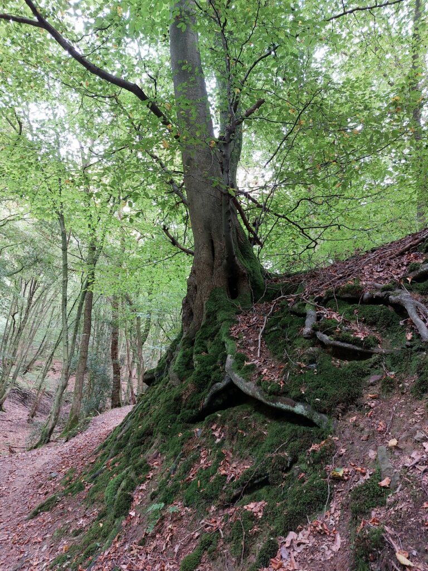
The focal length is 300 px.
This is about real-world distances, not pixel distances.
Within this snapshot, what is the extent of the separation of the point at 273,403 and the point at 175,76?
6.63 m

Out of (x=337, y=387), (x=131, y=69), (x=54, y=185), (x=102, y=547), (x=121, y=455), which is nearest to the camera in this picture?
(x=337, y=387)

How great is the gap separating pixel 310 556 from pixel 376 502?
2.05 ft

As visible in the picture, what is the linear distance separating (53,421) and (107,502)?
940 centimetres

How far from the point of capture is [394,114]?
18.1 ft

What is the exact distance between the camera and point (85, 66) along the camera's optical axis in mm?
4930

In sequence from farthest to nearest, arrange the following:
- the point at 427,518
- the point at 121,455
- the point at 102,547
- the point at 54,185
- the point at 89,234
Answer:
the point at 89,234 > the point at 54,185 > the point at 121,455 > the point at 102,547 > the point at 427,518

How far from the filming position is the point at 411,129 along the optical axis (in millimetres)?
5371

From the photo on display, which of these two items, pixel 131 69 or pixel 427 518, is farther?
pixel 131 69

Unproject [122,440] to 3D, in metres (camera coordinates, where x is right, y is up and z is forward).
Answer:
(-1.78, -3.04, 5.88)

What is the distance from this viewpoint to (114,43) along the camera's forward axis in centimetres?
620

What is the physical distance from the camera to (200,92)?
6.15 meters

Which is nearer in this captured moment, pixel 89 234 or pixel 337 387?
pixel 337 387

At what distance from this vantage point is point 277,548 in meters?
2.41

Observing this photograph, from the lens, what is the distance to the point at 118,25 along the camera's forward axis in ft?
18.5

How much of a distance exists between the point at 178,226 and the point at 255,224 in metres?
6.74

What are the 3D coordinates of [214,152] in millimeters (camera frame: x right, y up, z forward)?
(16, 2517, 5680)

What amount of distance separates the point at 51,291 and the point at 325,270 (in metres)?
27.3

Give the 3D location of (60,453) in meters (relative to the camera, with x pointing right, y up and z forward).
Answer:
(-4.92, -5.36, 9.61)

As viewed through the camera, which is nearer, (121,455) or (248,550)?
(248,550)

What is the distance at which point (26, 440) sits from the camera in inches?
588

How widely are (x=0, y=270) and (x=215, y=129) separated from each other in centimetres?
1275

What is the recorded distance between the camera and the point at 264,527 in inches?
105
